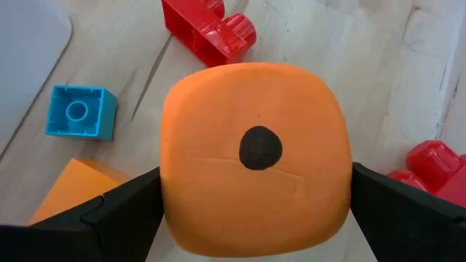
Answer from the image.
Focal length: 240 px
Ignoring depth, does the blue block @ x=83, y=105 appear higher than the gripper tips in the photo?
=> yes
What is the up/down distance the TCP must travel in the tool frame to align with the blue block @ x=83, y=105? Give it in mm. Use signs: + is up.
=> 21
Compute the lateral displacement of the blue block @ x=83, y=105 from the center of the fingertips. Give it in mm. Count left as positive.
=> 105
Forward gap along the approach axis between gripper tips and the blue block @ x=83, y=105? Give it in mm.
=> 46
